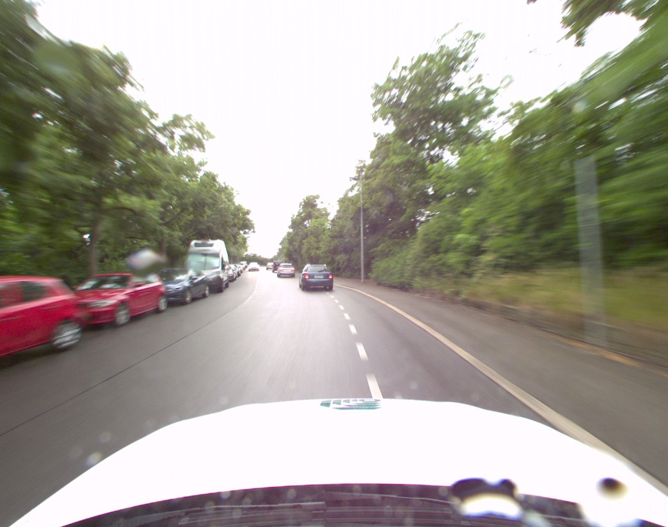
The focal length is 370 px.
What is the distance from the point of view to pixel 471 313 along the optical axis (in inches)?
387

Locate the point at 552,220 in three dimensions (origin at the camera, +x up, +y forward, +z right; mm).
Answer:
(1182, 9988, 6050)

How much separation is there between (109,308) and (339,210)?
88.3ft

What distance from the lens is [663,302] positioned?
5294mm

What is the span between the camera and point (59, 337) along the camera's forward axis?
706 cm

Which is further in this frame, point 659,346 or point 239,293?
point 239,293

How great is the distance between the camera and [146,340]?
7.97m

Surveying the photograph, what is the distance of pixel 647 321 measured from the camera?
16.1ft

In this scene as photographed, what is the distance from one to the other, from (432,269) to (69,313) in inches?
459

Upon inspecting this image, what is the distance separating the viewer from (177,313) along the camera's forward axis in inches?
476

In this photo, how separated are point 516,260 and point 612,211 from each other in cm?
411

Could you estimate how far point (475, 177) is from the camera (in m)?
14.4

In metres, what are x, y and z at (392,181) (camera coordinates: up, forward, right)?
(4.94, 22.39, 3.64)

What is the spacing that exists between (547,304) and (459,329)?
1.76 meters

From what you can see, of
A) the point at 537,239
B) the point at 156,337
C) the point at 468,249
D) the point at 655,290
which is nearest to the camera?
the point at 655,290

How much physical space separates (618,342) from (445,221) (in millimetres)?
9132

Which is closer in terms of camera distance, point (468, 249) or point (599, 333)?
point (599, 333)

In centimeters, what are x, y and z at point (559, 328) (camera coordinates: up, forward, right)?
(-121, 686, 427)

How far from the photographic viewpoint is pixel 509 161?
30.1ft

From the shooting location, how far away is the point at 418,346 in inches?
257

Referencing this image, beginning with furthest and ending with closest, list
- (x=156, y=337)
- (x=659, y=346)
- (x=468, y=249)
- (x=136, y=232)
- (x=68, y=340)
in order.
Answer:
1. (x=136, y=232)
2. (x=468, y=249)
3. (x=156, y=337)
4. (x=68, y=340)
5. (x=659, y=346)

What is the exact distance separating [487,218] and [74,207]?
13.4 meters

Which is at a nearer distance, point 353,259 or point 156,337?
point 156,337
